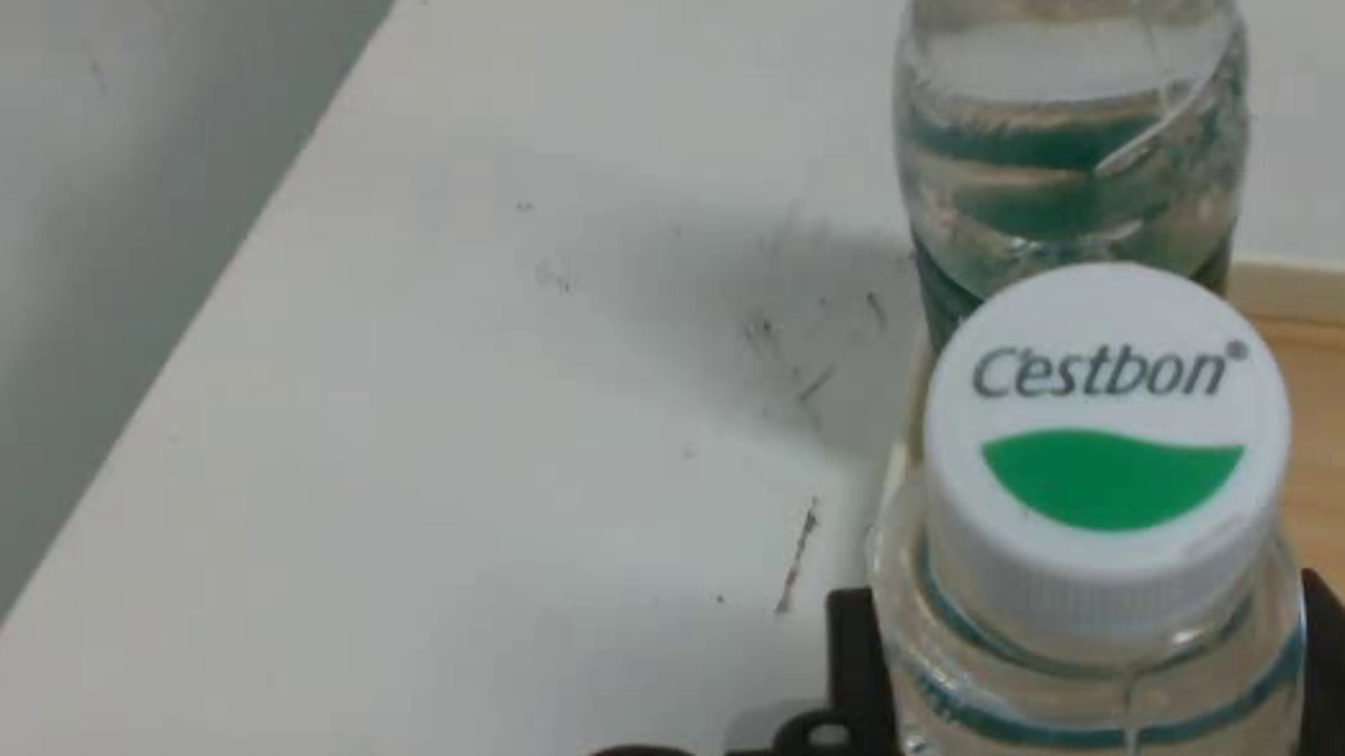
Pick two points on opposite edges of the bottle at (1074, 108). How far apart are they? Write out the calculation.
Real span ~ 5.4 cm
Opposite edges: (896, 108), (1243, 108)
Span in the image = 1243 - 896 = 347 px
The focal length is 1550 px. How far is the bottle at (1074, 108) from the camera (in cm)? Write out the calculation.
Distance from the camera = focal length * real span / span in the image = 1550 * 5.4 / 347 = 24.1 cm
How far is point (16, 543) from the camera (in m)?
0.564
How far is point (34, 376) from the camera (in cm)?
55.3
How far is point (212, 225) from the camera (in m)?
0.610
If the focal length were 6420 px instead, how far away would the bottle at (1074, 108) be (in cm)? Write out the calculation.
Distance from the camera = focal length * real span / span in the image = 6420 * 5.4 / 347 = 99.9 cm
